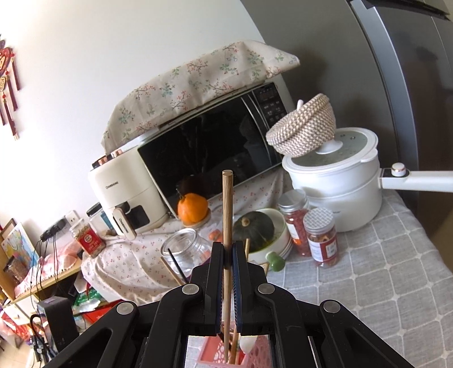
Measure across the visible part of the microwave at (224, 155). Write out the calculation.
Physical size ≈ 25.6 cm
Edges: (201, 108), (239, 183)
Size in pixels = √((239 - 201)² + (183 - 108)²) = 84 px
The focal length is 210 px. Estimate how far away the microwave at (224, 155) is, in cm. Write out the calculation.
Depth = focal length · physical size / size in pixels = 210 · 25.6 / 84 = 64.0 cm
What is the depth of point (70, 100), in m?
0.71
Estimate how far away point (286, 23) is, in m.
0.55
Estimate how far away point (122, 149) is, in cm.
68.2
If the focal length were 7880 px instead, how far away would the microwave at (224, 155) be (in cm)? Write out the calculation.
Depth = focal length · physical size / size in pixels = 7880 · 25.6 / 84 = 2401.5 cm
